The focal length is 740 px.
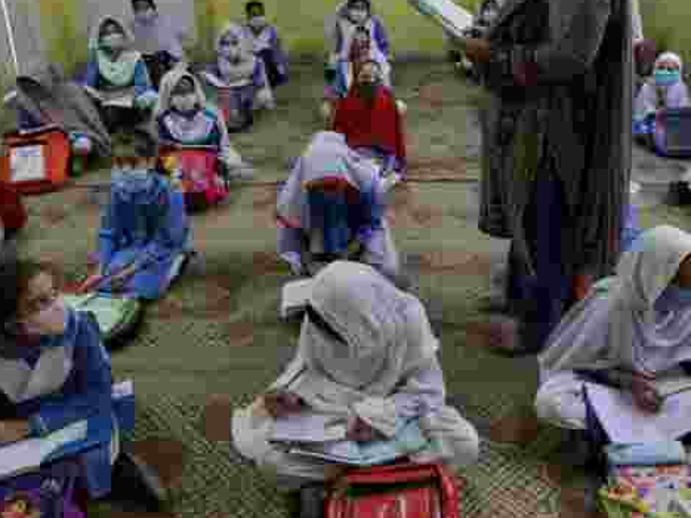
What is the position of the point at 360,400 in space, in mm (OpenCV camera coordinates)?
(53, 461, 2512)

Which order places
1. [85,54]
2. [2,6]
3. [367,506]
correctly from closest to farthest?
[367,506] < [2,6] < [85,54]

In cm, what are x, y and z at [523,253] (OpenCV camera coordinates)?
(71, -3, 293)

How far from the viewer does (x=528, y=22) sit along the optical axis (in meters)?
2.54

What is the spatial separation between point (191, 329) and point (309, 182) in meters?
0.89

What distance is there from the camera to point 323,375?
257cm

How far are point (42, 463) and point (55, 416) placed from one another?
0.16 meters

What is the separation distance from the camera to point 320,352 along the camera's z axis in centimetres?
254

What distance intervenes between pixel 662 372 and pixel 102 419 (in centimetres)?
191

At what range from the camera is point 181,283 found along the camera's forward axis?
3922 millimetres

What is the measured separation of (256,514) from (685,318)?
160 centimetres

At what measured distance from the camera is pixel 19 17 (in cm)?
719

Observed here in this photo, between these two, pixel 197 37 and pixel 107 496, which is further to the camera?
pixel 197 37

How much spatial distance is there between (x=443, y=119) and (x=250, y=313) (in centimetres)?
333

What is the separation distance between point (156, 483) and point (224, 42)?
4.44 metres

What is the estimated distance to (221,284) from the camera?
3.91 meters

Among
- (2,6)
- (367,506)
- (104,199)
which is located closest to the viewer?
(367,506)

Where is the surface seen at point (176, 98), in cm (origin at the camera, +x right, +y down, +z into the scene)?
(-112, -108, 490)

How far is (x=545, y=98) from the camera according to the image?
2.63 metres

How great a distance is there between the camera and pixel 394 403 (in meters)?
2.48

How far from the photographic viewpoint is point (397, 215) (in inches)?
181

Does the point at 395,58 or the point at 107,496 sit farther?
the point at 395,58

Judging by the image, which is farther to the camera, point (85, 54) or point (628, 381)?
point (85, 54)
